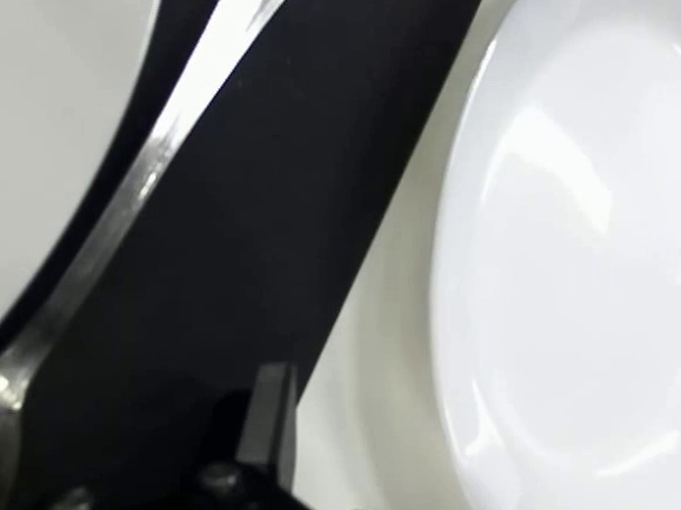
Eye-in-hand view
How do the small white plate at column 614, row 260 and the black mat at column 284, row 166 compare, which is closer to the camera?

black mat

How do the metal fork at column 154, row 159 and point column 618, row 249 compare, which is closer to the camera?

metal fork at column 154, row 159

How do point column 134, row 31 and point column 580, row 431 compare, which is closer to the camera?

point column 134, row 31

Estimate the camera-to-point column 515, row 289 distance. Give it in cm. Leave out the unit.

21.9

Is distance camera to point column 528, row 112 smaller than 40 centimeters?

yes

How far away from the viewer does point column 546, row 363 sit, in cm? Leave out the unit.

23.1

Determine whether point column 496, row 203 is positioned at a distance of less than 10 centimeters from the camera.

no

